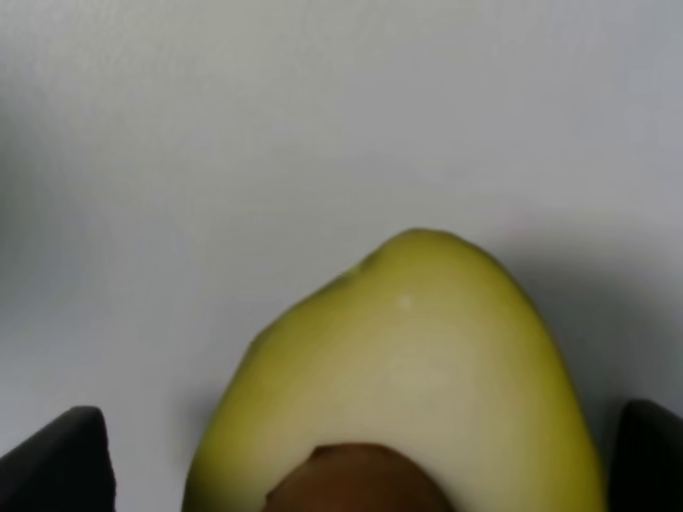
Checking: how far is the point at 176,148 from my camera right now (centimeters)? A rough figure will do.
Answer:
12 cm
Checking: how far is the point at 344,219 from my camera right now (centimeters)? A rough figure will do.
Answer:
12 cm
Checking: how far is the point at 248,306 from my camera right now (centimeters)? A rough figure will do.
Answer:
13 cm
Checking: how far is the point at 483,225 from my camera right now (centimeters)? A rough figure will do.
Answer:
12 cm
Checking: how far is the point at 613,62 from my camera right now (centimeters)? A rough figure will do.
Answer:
11 cm
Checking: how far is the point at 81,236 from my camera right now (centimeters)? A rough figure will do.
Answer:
13 cm
